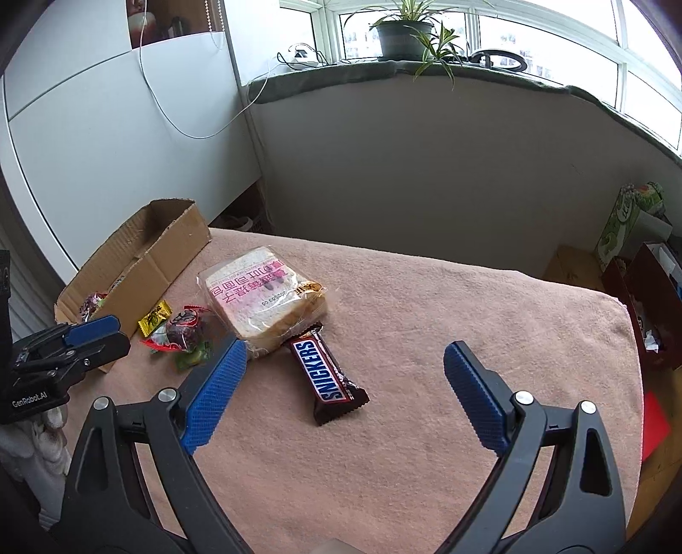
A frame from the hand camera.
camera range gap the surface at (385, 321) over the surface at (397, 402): 2.0 in
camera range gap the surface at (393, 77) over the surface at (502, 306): 10.2 in
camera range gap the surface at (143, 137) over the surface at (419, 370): 8.0 in
